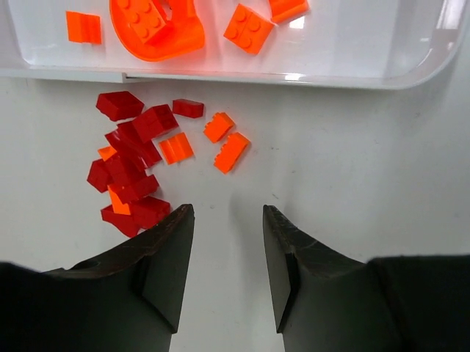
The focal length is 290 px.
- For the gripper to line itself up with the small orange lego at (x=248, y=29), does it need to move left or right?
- right
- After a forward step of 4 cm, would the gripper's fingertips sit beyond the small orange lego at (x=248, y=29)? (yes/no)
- no
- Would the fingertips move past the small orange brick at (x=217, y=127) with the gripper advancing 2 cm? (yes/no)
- no
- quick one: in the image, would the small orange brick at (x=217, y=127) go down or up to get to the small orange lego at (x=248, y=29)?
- up
